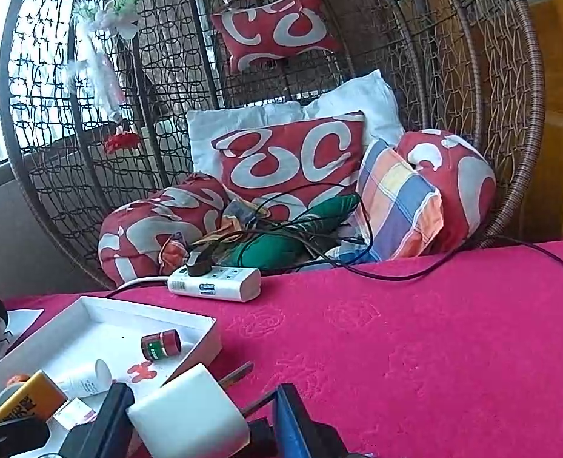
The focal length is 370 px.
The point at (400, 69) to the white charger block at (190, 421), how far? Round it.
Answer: 98 centimeters
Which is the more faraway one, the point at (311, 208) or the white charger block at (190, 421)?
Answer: the point at (311, 208)
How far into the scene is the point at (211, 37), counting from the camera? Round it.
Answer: 100 centimeters
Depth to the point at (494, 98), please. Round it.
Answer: 59 centimeters
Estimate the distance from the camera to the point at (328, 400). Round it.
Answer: 30 centimeters
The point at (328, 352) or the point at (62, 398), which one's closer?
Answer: the point at (62, 398)
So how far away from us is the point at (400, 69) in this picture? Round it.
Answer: 88 centimeters
